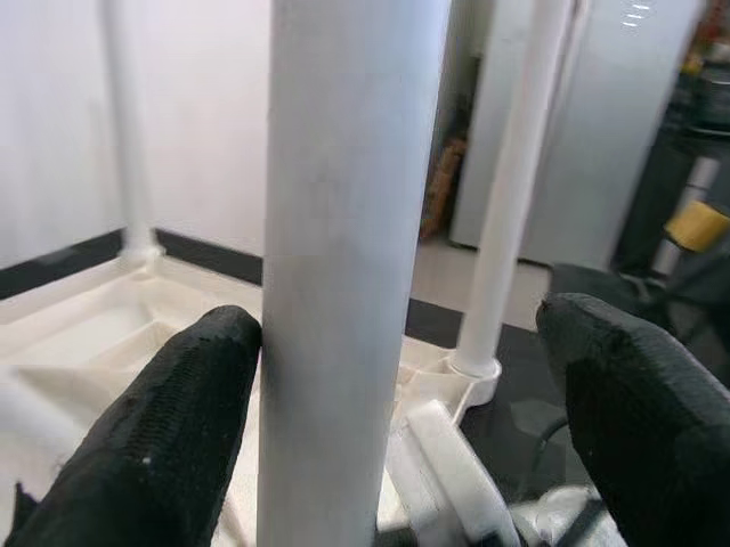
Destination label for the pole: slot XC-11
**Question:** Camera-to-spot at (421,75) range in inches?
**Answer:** 2.9 inches

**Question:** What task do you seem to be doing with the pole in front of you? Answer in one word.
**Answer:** Grasping

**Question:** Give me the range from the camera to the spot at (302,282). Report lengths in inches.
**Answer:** 3.2 inches

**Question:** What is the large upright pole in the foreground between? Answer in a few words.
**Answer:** Your two black gripper fingers

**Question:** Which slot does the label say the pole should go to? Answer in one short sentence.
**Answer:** The pole should go to slot XC-11.

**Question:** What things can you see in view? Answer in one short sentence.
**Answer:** I can see white and grey poles, a white plastic base, two black gripper fingers and a tall grey cabinet-like object.

